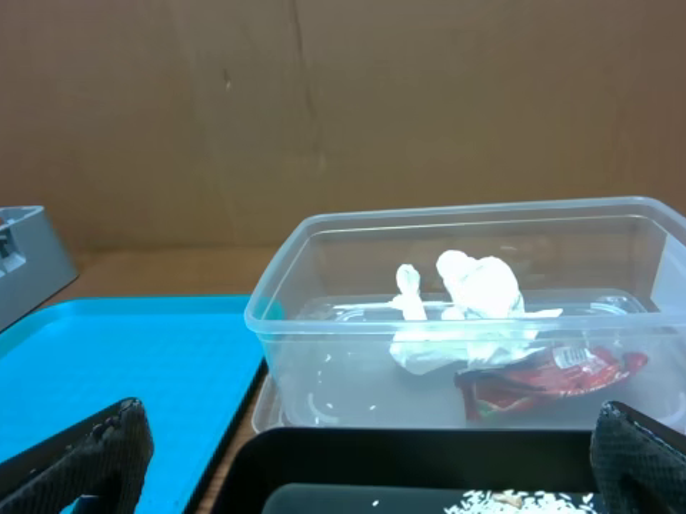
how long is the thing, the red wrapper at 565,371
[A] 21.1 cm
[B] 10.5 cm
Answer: [B] 10.5 cm
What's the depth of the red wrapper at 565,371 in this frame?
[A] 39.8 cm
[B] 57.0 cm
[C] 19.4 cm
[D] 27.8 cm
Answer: [D] 27.8 cm
